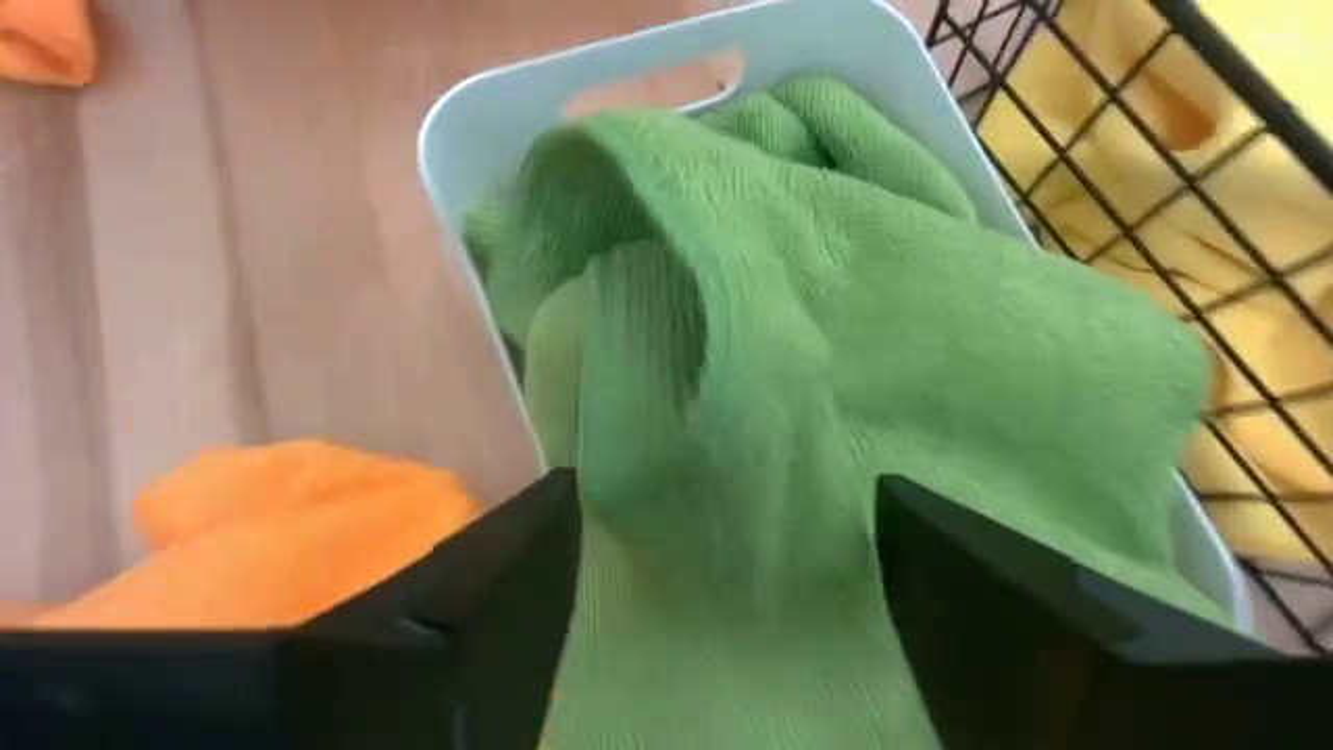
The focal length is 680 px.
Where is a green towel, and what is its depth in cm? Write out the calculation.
Location: (946, 363)
Edges: (550, 462), (1204, 359)
Size in the image = √((1204 − 550)² + (462 − 359)²) = 662 px
Actual size ≈ 14.3 cm
Depth = focal length × actual size ÷ size in the image = 680 × 14.3 ÷ 662 = 14.7 cm
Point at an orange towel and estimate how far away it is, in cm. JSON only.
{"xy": [48, 48], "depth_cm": 23.6}
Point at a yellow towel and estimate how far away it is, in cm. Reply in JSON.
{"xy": [1256, 180], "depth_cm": 15.6}
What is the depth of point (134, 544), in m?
0.202
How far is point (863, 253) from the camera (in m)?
0.148
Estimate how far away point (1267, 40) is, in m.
0.176
